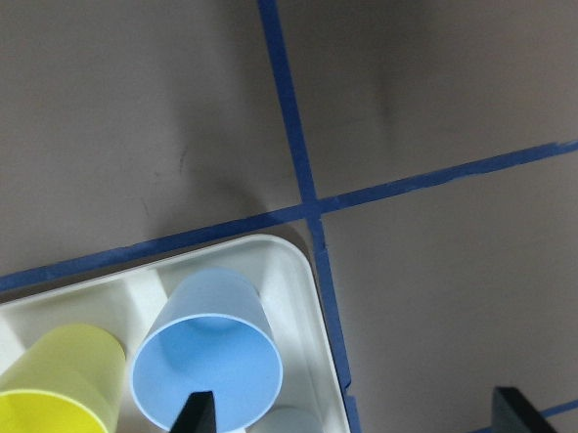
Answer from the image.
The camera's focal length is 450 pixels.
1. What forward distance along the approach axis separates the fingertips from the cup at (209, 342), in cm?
13.7 cm
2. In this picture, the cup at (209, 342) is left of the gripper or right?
left
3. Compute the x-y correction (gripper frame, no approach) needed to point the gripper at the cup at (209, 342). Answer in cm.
8.4 cm left, 2.9 cm down
